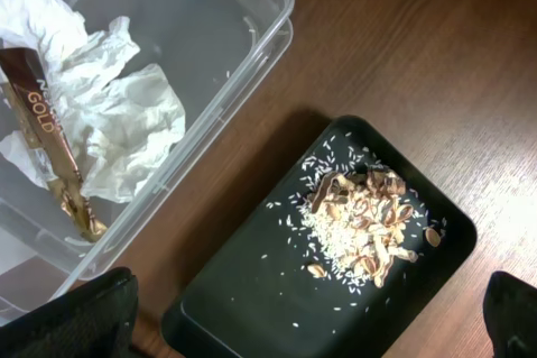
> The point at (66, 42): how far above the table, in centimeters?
4.3 centimetres
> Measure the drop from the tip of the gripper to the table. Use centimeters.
27.6 centimetres
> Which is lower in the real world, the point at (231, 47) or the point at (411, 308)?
the point at (231, 47)
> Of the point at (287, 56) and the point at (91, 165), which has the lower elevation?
the point at (287, 56)
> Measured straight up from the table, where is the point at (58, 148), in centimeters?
5.2 centimetres
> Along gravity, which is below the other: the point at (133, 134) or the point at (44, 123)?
the point at (133, 134)
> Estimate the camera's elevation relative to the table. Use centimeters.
36.9 centimetres
